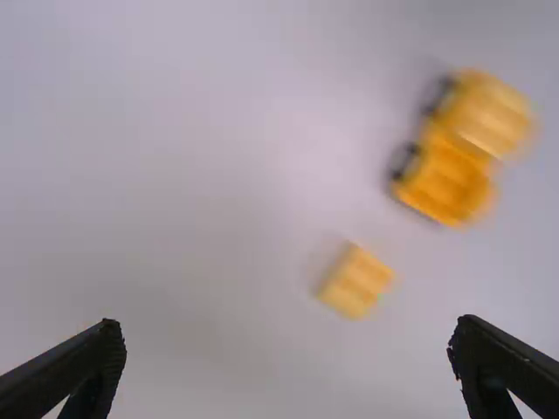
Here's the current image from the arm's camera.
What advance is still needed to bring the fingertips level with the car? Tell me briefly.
Something like 5.6 inches.

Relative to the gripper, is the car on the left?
No

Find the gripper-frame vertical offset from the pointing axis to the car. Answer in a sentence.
The car is 0.6 inches up.

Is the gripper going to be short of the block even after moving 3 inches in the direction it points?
Yes

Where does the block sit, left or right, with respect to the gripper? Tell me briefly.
My answer: right.

